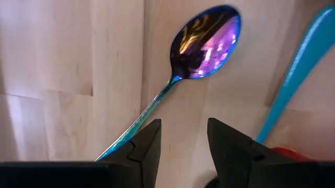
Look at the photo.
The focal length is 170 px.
[request] Left/right offset of the blue handle at 298,73 with respect to the end effector? [inches] Tell me briefly.
[reply] From here, 3.0 in to the right.
[request] Left/right offset of the iridescent spoon at 201,41 with respect to the end effector? [inches] Tell me briefly.
[reply] From here, 0.4 in to the right.
[request] What is the depth gap between the gripper fingertips and the blue handle at 298,73, along the approach direction only? [inches] Tell me briefly.
[reply] Close to 0.6 in.
[request] How far past the fingertips, in the pointing direction, is the iridescent spoon at 201,41? [inches] Answer in a sentence.
[reply] It's 0.5 in.
